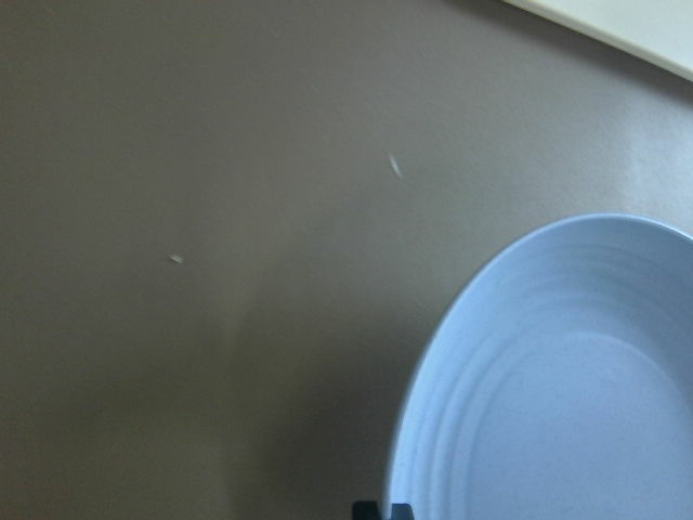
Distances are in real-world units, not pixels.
how far between point (164, 101) and point (612, 390)
=> Straight line: 0.220 meters.
What is the Euclidean distance between point (182, 153) and point (280, 216)?
=> Around 0.045 meters, point to point.
farther from camera: point (182, 153) than point (576, 80)? Reply YES or NO.
=> NO.
